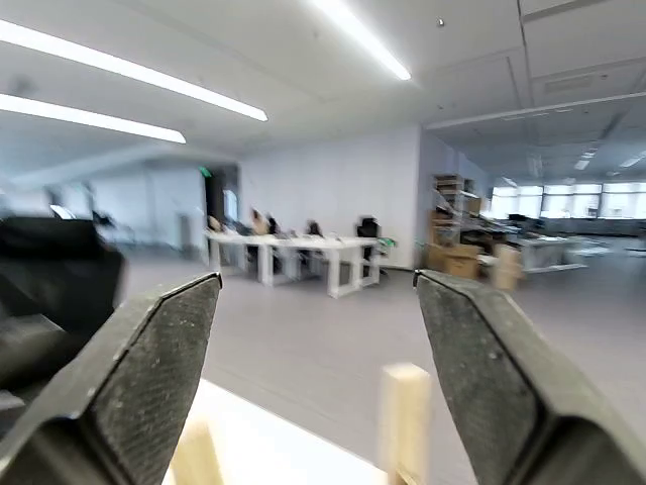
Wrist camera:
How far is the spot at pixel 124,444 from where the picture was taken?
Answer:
It's 0.056 metres away.
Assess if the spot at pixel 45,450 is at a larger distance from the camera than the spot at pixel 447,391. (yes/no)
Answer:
No.
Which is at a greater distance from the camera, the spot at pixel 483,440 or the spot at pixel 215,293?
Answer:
The spot at pixel 215,293 is further.
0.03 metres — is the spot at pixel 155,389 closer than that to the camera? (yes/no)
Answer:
No.
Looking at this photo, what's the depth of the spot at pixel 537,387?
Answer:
Maybe 0.052 metres.
